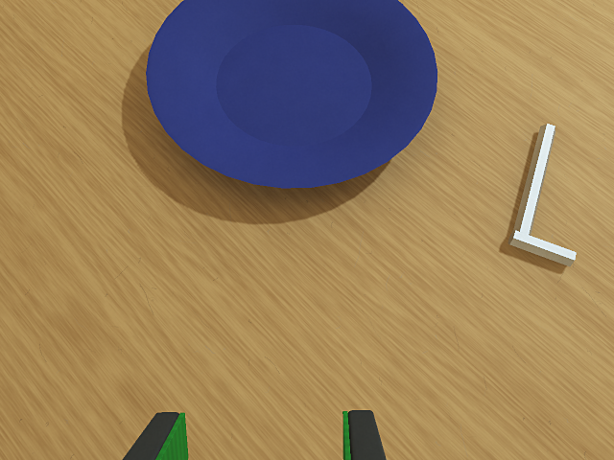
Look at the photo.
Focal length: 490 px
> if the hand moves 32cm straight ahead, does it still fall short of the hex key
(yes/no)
No.
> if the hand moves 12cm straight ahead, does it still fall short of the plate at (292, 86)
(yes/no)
Yes.
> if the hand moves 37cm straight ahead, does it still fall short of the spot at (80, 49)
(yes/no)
No.
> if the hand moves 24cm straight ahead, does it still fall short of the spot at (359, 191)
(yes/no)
No.
